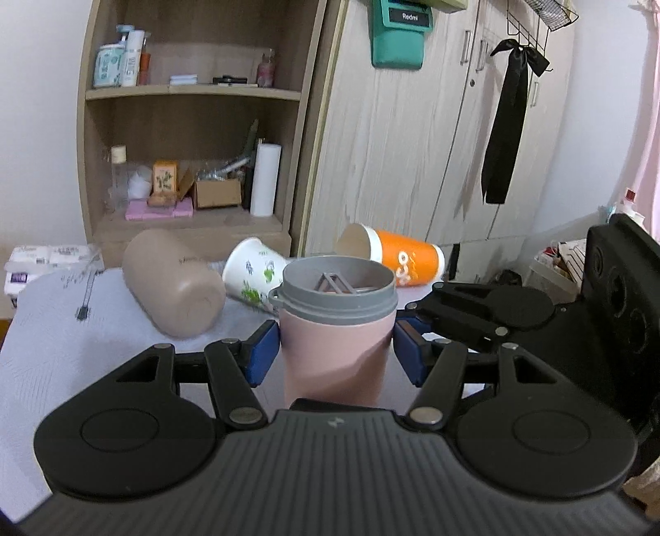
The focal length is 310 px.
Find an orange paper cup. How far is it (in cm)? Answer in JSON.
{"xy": [418, 263], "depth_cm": 39.3}
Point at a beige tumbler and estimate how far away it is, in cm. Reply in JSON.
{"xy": [177, 289], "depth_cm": 22.9}
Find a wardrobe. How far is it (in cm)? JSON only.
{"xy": [402, 140], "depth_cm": 69.0}
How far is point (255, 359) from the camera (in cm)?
10.5
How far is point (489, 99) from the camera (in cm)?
73.7
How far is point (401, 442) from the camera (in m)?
0.049
